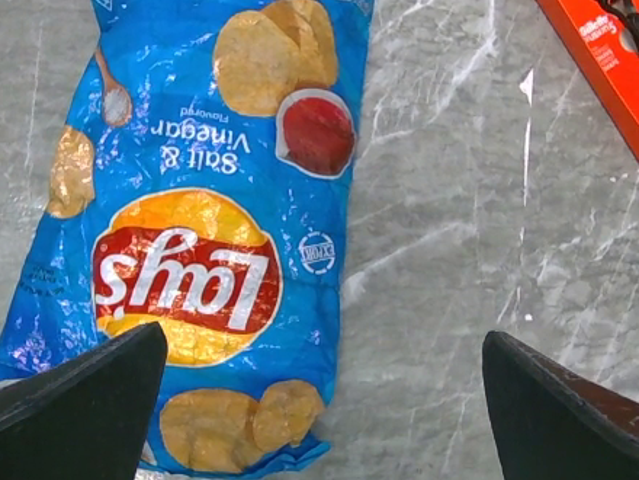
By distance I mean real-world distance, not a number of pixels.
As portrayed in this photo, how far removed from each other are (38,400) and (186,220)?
8.57 inches

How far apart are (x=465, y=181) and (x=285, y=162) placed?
0.128 metres

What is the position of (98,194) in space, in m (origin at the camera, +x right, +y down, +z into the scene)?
(-0.118, -0.024, 0.309)

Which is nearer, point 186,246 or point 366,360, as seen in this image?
point 186,246

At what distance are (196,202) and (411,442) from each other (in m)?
0.194

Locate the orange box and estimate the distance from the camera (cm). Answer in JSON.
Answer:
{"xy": [633, 35], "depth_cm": 40.5}

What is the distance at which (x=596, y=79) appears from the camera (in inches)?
15.74

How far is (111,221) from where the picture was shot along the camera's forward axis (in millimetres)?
305

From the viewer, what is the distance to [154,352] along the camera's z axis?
144mm

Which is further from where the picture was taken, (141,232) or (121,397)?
(141,232)

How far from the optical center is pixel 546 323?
37.3 cm

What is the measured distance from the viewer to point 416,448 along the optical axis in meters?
0.345

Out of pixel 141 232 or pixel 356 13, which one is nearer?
pixel 141 232

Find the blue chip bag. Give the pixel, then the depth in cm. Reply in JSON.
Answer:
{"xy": [193, 198], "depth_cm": 31.0}

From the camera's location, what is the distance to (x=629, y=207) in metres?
0.398

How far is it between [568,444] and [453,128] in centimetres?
31.8

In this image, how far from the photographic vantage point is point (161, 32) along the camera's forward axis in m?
0.311

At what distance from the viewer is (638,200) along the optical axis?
40.0 centimetres

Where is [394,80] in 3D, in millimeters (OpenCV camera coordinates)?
(50, -105, 382)
